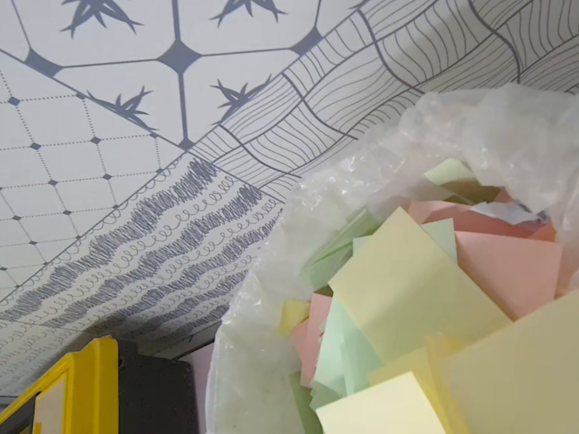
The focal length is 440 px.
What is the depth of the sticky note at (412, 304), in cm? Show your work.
True size ≈ 5.0 cm
Edge pixels: (371, 345), (455, 264)
Size in the image = √((455 - 371)² + (345 - 264)²) = 117 px
Depth = focal length × true size / size in the image = 440 × 5.0 / 117 = 18.8 cm
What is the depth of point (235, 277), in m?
0.58
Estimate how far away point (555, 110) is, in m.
0.15
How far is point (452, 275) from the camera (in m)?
0.19
